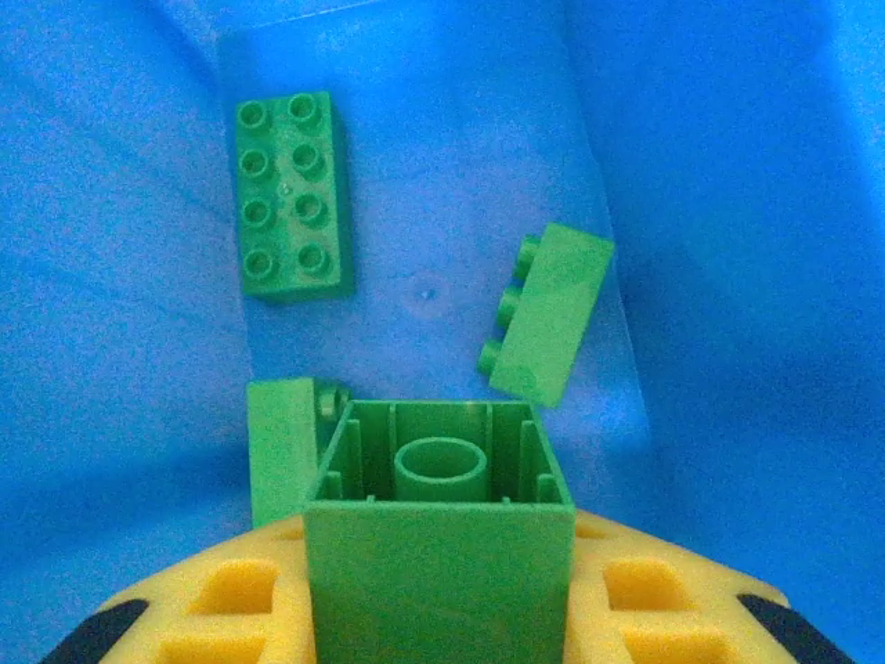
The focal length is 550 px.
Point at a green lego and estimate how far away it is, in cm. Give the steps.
Pixel: (560, 266)
Edges: (502, 296), (586, 326)
Size in pixels = √((586 − 502)² + (326 − 296)²) = 89 px
Real size ≈ 2.4 cm
Distance from the camera = focal length × real size ÷ size in pixels = 550 × 2.4 ÷ 89 = 14.8 cm
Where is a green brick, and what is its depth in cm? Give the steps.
Pixel: (296, 255)
Edges: (287, 98), (298, 299)
Size in pixels = √((298 − 287)² + (299 − 98)²) = 201 px
Real size ≈ 6.3 cm
Distance from the camera = focal length × real size ÷ size in pixels = 550 × 6.3 ÷ 201 = 17.2 cm
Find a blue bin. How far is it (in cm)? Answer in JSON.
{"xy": [708, 134], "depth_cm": 10.8}
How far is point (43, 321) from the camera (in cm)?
10.3
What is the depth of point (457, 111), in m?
0.187
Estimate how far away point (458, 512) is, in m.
0.062
